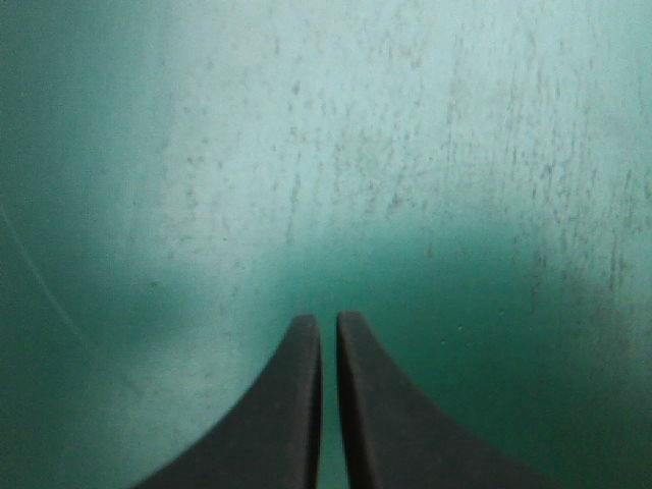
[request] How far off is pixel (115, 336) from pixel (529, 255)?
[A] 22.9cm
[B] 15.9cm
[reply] [A] 22.9cm
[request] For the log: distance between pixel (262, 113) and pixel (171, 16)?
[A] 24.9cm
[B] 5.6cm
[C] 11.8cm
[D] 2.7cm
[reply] [B] 5.6cm
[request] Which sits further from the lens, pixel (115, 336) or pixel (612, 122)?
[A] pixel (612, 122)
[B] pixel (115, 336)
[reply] [A] pixel (612, 122)
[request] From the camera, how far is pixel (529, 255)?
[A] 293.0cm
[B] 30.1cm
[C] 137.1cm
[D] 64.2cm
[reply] [B] 30.1cm
